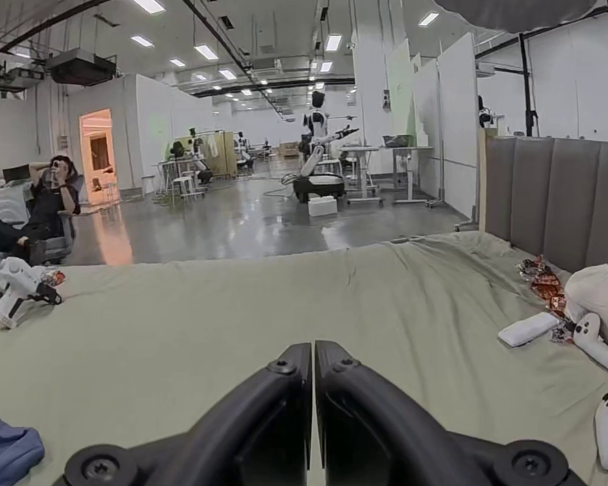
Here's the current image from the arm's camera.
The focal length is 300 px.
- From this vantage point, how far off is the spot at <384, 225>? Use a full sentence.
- Seen from the camera, the spot at <384, 225> lies at a depth of 9.4 feet.
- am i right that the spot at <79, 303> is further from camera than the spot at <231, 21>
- No.
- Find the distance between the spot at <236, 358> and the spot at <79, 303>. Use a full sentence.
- Measured point to point, the spot at <236, 358> and the spot at <79, 303> are 1.8 feet apart.
